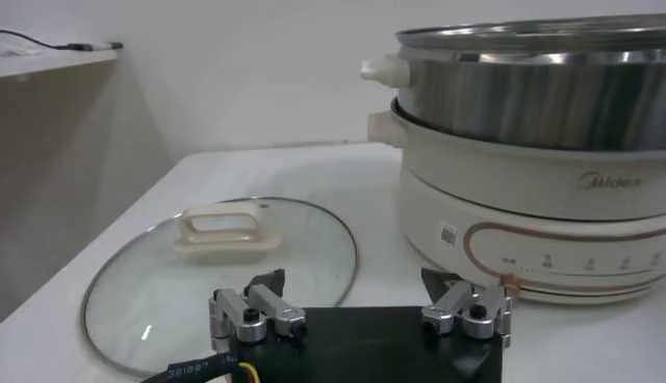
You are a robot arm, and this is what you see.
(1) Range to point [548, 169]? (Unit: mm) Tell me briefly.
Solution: The depth of point [548, 169] is 240 mm.
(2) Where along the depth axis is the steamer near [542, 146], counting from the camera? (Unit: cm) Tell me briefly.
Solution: The steamer near [542, 146] is at a depth of 23 cm.
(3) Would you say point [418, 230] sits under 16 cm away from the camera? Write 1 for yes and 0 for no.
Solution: 0
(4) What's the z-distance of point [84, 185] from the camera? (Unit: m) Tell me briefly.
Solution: The camera sees point [84, 185] at a depth of 0.76 m.
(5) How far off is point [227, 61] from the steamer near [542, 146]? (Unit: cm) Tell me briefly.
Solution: The distance of the steamer near [542, 146] from point [227, 61] is about 58 cm.
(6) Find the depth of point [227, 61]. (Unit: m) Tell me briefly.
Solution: The camera is separated from point [227, 61] by 0.64 m.
